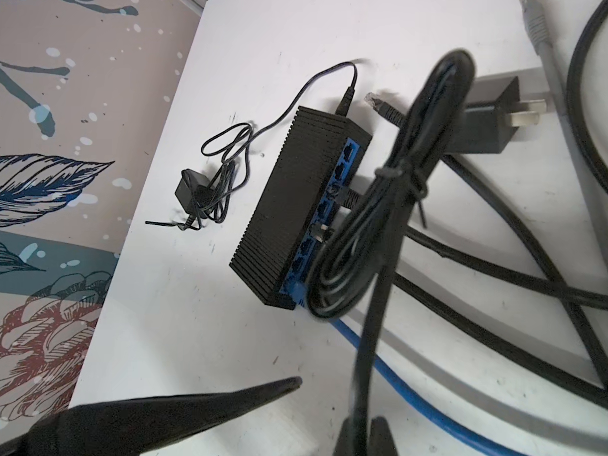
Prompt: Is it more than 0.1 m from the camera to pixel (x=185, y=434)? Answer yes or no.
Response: Yes

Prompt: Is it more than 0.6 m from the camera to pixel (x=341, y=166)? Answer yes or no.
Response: No

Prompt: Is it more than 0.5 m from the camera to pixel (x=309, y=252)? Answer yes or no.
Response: No

